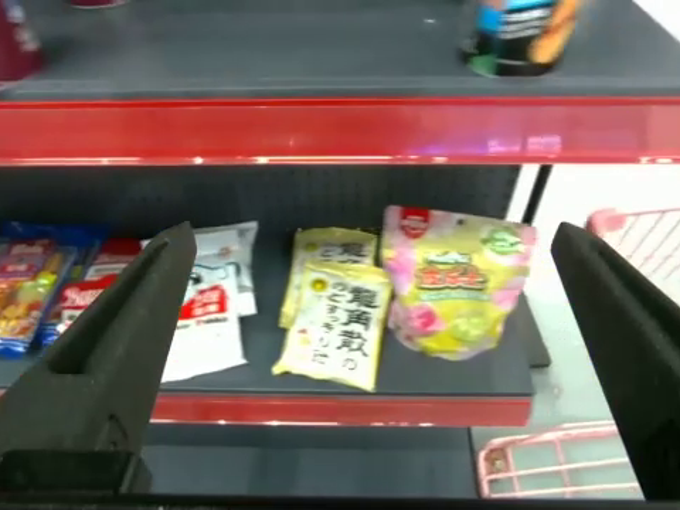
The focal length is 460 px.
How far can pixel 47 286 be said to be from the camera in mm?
692

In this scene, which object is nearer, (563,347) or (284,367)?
(284,367)

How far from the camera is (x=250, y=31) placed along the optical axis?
13.89 inches

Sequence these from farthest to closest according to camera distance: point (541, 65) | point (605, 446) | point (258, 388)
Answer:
point (605, 446)
point (258, 388)
point (541, 65)

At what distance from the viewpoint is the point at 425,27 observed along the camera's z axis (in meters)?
0.353

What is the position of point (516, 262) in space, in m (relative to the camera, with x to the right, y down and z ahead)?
(0.199, 0.010, 0.527)

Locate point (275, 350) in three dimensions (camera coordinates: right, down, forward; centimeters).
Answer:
(-8.9, 13.3, 63.9)

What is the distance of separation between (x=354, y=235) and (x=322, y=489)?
0.506 metres

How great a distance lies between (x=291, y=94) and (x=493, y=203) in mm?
526

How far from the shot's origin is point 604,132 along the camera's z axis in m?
0.289

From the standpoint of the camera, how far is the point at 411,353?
2.084 ft

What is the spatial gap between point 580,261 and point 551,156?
0.212 metres

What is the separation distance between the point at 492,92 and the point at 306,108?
0.372ft

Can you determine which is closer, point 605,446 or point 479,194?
point 479,194

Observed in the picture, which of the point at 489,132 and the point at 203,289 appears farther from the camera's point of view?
the point at 203,289

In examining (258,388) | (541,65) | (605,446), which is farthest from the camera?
(605,446)

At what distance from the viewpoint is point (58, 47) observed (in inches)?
13.38

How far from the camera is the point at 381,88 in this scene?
0.282 meters

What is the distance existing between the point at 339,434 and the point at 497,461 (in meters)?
0.319

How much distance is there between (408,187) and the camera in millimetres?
722

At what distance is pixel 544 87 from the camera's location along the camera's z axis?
281 mm

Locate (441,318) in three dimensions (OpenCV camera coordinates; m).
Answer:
(0.128, 0.081, 0.589)

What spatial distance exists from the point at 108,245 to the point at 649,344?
2.718ft
